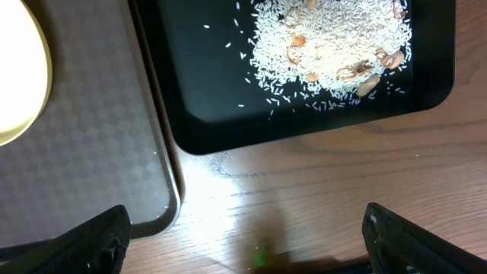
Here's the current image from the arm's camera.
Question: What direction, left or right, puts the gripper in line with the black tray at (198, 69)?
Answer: Left, no doubt.

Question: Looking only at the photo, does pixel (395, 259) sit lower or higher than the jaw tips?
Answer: Pixel (395, 259) is lower in the photo.

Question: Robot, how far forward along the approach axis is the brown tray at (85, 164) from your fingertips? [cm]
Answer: 16.6 cm.

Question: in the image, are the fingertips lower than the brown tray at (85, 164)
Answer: Yes.

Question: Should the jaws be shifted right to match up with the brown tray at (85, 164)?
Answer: no

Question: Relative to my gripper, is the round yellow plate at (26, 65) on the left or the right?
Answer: I'm going with left.

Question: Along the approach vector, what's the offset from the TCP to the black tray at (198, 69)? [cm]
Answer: I'd say 19.0 cm.

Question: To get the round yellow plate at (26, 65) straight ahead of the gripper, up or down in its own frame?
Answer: Shift up.

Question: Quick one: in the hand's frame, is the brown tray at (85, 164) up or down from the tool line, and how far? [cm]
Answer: It's 7.4 cm down in the gripper's frame.

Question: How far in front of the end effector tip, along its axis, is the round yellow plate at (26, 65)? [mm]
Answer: The round yellow plate at (26, 65): 181 mm.

